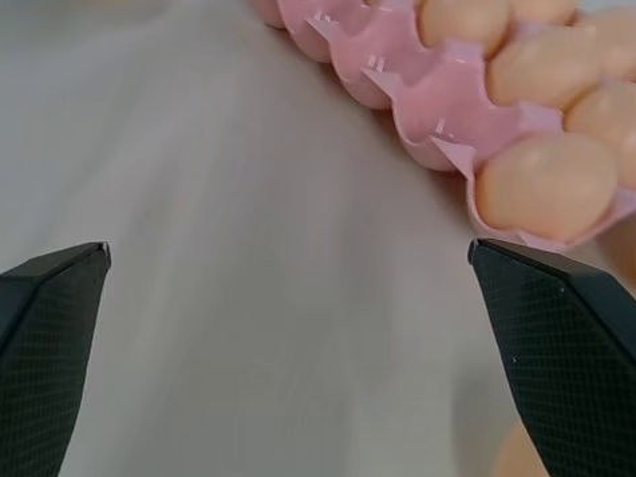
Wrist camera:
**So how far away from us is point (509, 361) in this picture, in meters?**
0.09 meters

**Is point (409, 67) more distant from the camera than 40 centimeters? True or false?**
false

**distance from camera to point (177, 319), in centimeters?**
18 centimeters

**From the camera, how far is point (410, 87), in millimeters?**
232 millimeters

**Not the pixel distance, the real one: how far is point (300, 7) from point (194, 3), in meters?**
0.09 meters

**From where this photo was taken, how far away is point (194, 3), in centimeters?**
32 centimeters

